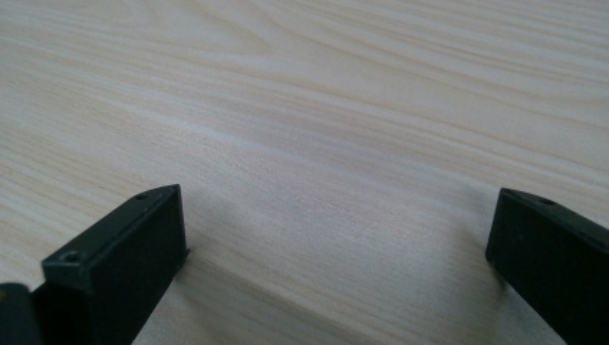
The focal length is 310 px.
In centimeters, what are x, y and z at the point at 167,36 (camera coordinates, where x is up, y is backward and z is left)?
(6.2, -14.2, 6.2)

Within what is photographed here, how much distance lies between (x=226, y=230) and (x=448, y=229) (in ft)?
0.242

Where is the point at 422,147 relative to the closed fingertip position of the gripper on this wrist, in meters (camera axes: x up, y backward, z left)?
(0.016, -0.005, -0.036)

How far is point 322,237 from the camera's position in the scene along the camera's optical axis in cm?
10.2

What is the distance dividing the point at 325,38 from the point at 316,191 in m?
0.075

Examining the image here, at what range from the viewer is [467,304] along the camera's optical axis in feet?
0.307

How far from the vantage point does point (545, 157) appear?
0.378ft

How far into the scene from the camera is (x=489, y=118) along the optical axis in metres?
0.123

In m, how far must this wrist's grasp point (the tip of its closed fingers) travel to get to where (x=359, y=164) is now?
0.015

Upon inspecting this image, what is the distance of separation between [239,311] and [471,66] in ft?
0.436

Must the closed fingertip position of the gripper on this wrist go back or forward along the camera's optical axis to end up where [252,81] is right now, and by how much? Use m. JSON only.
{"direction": "forward", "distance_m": 0.018}

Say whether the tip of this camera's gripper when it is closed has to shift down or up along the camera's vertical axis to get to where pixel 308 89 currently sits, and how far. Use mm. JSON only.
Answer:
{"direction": "up", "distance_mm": 40}

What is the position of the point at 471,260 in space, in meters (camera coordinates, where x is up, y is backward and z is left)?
(-0.028, -0.099, -0.054)

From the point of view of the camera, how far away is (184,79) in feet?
0.429

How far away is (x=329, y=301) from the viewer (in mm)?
94

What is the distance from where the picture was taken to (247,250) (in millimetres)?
100

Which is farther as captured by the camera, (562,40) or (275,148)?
(562,40)

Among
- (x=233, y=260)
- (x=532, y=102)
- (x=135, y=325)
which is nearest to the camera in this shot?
(x=135, y=325)

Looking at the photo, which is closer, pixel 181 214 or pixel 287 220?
pixel 181 214

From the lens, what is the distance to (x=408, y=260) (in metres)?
0.099

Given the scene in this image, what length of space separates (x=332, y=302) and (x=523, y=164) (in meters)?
0.086

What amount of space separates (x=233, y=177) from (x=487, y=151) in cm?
9.4

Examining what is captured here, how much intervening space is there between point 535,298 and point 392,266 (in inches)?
1.46

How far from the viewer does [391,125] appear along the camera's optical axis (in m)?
0.121

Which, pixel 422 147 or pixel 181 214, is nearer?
pixel 181 214

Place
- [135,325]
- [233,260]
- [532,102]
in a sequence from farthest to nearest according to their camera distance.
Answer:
[532,102] > [233,260] > [135,325]

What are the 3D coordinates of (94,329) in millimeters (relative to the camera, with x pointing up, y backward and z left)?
(-26, -51, 35)
